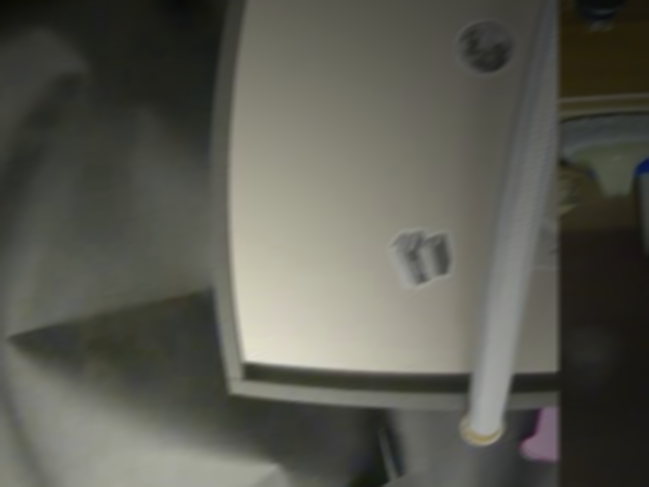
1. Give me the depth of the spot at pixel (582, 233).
about 24.5 inches
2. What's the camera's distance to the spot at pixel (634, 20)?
about 10.5 inches
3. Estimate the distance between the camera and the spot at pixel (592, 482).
about 17.4 inches
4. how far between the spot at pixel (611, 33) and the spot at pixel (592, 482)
about 18.8 inches
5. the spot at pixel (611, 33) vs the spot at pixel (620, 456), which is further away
the spot at pixel (620, 456)
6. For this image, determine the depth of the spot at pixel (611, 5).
about 9.6 inches
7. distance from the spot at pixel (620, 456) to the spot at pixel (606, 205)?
about 14.3 inches
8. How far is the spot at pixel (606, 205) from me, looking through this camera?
about 23.8 inches
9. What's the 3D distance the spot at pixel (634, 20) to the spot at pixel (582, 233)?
about 16.2 inches
